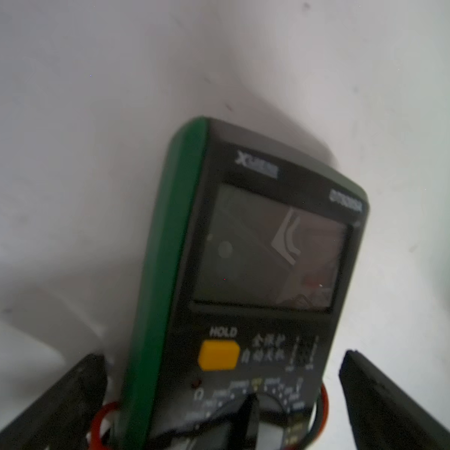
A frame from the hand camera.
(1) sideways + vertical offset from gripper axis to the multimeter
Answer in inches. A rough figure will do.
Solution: right by 0 in, up by 2 in
